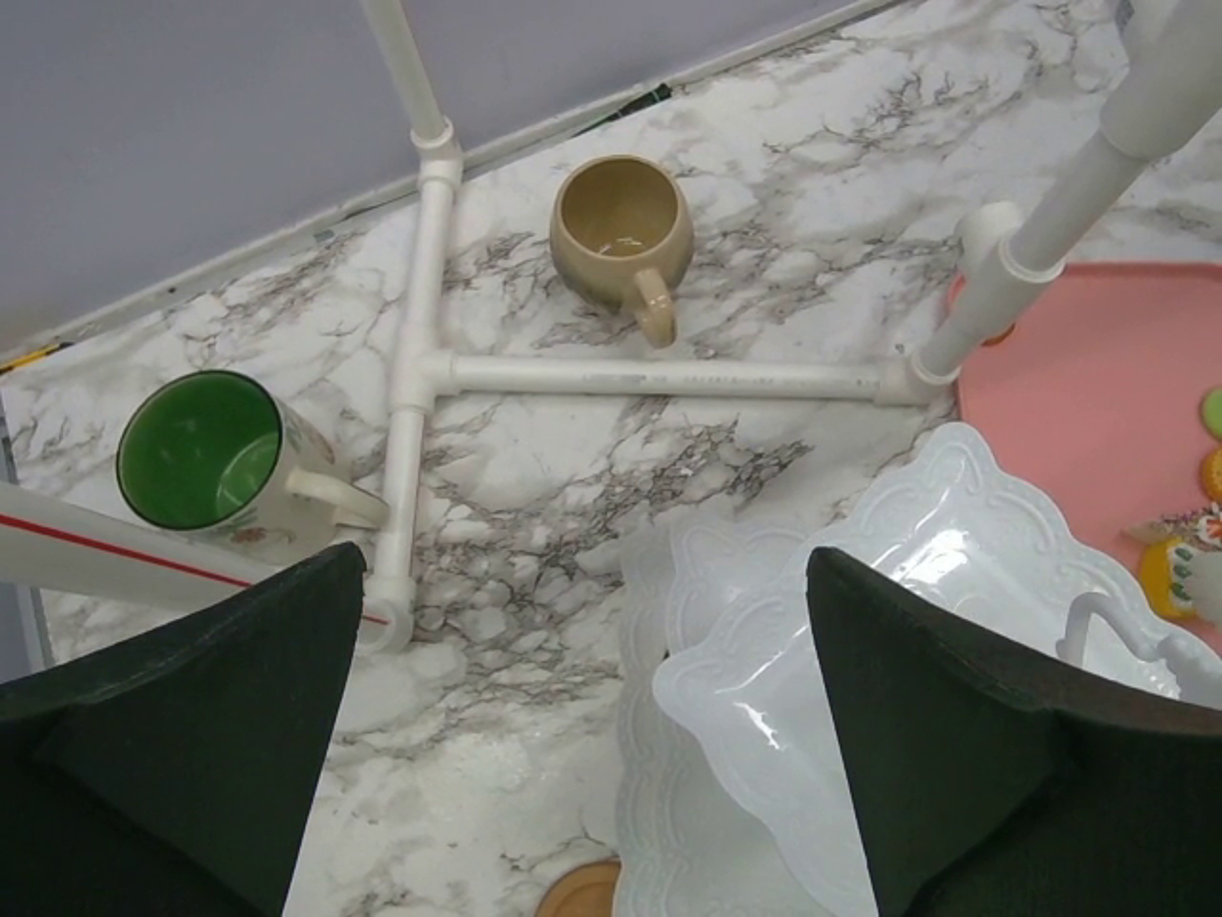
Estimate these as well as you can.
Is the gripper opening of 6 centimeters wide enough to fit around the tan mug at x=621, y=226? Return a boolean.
False
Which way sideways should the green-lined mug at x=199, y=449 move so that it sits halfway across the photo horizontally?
Right
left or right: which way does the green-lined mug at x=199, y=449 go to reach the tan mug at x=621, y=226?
Right
